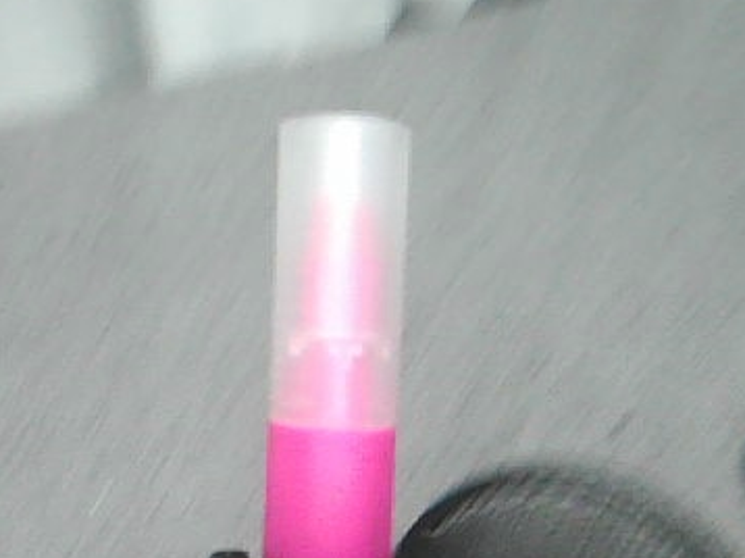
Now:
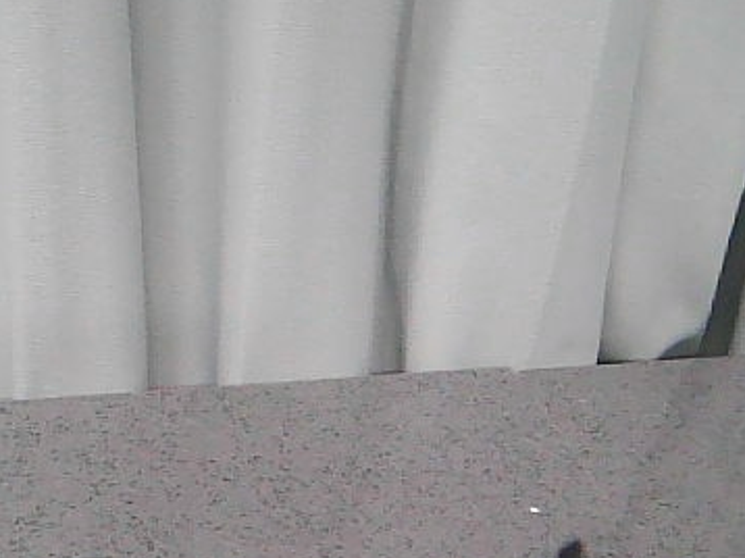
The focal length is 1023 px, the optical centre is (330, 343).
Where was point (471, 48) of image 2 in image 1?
out of view
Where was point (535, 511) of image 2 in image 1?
hidden
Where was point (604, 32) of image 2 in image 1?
out of view
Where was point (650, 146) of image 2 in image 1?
out of view
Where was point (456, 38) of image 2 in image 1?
out of view
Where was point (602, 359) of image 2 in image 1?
[398, 20]
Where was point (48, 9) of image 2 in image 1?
out of view
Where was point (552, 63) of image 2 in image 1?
out of view
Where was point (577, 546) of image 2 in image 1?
hidden
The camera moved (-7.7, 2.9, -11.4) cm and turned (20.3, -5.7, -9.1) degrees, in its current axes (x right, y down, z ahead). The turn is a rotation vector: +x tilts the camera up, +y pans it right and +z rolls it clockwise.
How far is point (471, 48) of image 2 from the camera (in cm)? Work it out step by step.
In image 1: out of view, so can't triangulate
Estimated depth ≈ 51.3 cm
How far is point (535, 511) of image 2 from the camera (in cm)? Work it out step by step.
In image 1: hidden, so can't triangulate
Estimated depth ≈ 52.1 cm
